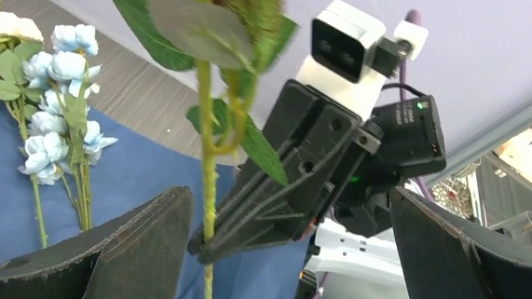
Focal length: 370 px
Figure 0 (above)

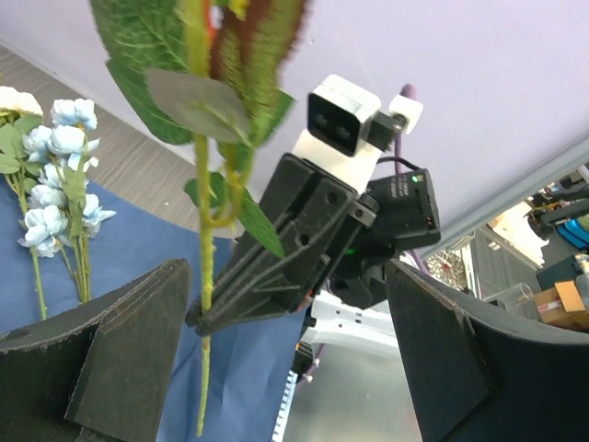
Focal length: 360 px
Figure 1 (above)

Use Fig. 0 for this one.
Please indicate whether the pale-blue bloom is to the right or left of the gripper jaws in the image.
Left
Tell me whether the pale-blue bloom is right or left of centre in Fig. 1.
Left
